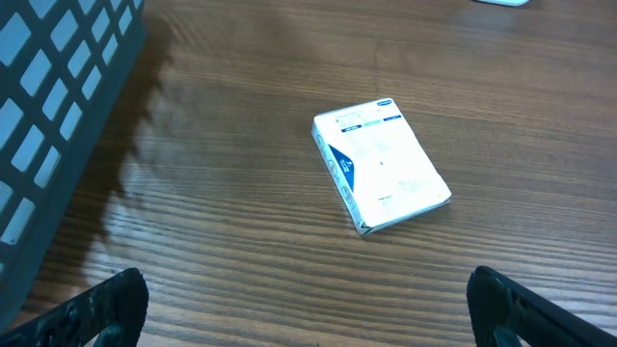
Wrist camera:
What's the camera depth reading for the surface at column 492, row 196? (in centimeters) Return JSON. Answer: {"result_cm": 28.2}
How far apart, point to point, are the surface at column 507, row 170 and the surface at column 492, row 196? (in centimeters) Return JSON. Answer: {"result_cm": 3.7}
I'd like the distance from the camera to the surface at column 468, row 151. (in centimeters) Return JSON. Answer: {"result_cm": 30.3}
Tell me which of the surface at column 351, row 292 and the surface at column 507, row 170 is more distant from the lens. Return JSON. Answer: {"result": "surface at column 507, row 170"}
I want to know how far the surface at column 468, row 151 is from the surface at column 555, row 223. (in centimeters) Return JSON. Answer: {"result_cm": 9.6}
